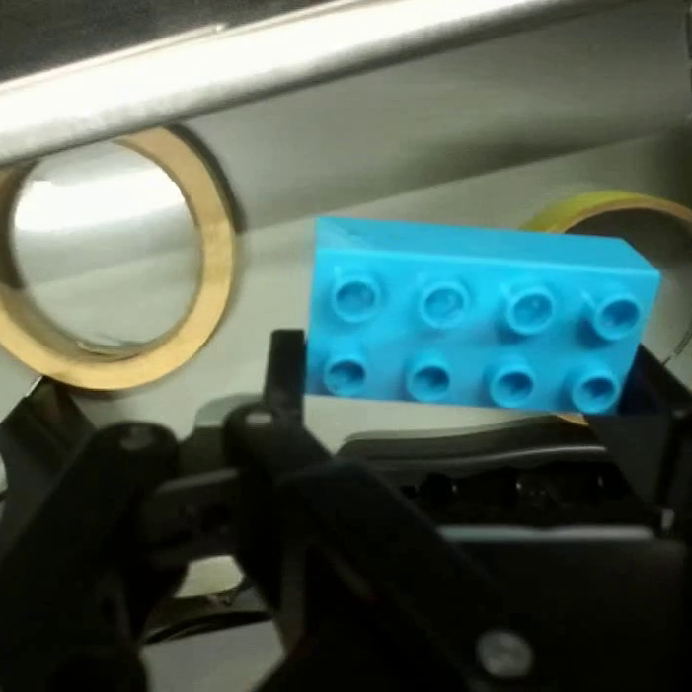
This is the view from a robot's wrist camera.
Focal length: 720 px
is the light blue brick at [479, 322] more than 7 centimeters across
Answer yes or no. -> No.
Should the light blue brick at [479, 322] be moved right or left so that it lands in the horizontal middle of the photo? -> Left.
